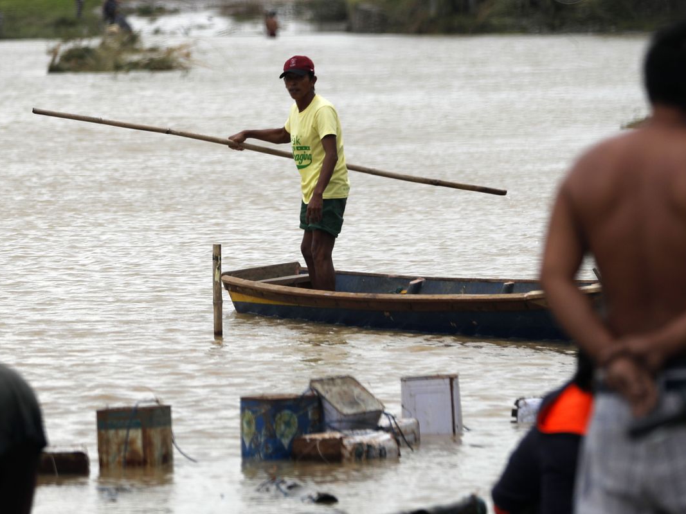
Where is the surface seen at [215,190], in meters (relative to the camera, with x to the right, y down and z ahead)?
(-1.59, -0.82, 36.04)

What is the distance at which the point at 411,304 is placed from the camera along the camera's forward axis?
705 inches

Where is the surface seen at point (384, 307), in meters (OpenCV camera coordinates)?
(0.26, 0.32, 18.22)

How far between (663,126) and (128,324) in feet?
43.9

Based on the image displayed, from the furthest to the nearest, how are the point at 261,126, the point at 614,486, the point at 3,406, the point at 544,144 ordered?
1. the point at 261,126
2. the point at 544,144
3. the point at 3,406
4. the point at 614,486

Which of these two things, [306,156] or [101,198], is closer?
[306,156]

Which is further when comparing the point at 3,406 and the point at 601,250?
the point at 3,406

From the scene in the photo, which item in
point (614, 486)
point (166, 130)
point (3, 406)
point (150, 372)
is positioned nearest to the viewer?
point (614, 486)

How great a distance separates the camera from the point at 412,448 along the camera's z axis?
12.7 m

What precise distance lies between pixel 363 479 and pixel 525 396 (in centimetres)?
308

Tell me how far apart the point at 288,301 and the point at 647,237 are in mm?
13187

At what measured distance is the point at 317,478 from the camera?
38.9ft

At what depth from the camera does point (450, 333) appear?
1814 cm

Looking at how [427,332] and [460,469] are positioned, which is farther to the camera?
[427,332]

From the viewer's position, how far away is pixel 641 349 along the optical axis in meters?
6.08

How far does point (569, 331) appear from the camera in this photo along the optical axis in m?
6.41

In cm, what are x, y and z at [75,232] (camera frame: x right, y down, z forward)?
(-267, -25, 2905)

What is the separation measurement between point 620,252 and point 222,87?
7189 cm

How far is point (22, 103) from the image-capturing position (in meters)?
68.5

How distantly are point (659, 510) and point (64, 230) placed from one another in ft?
77.1

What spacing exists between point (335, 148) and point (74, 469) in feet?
20.4

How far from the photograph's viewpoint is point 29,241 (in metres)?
27.9

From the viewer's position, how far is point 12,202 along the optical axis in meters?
34.5
